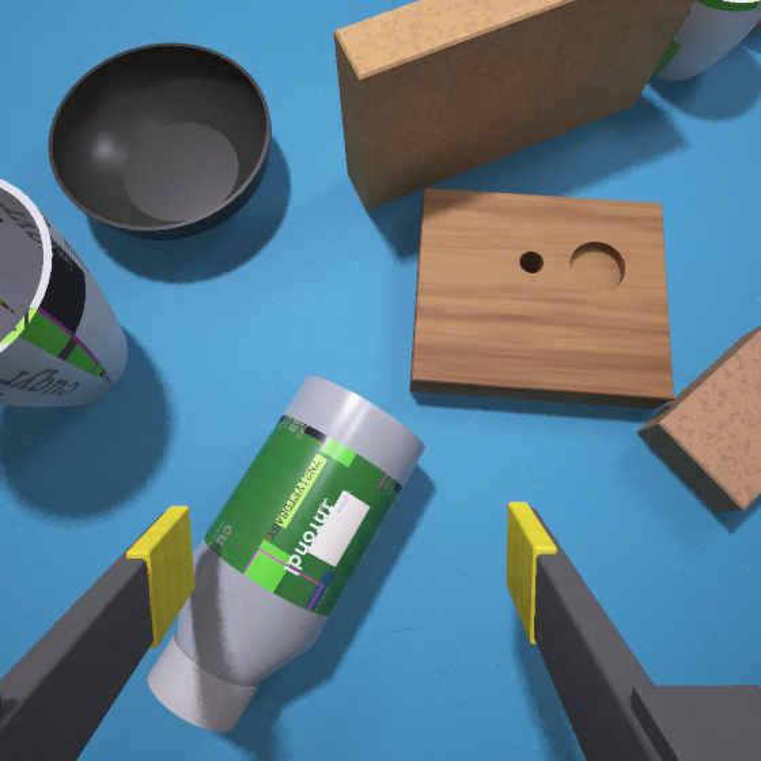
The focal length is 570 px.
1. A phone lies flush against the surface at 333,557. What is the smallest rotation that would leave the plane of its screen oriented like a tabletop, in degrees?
44°
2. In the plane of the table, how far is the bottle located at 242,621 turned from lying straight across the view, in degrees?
60°
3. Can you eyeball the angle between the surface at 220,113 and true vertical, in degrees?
54°
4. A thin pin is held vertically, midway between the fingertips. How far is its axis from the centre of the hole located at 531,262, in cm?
12 centimetres
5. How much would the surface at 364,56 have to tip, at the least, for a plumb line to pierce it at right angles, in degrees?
0°
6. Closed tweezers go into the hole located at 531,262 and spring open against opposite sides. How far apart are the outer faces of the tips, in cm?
1 centimetre
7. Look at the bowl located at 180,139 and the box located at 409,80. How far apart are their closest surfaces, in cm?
3 centimetres
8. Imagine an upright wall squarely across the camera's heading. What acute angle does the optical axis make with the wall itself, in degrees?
15°
